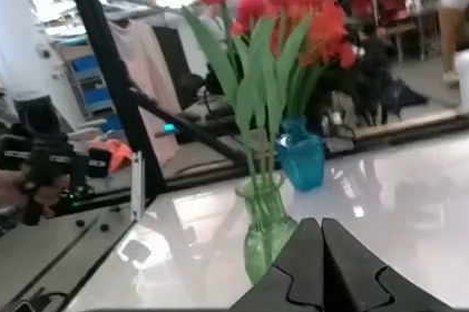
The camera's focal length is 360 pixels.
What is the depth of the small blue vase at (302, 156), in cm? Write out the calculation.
Actual size ~ 13.0 cm
Opposite edges: (290, 118), (313, 188)
Size in the image = sqrt((313 - 290)**2 + (188 - 118)**2) = 74 px
Depth = focal length * actual size / size in the image = 360 * 13.0 / 74 = 63.2 cm
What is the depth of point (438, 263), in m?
0.40
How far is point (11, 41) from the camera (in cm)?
369.0
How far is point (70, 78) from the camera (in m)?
4.38
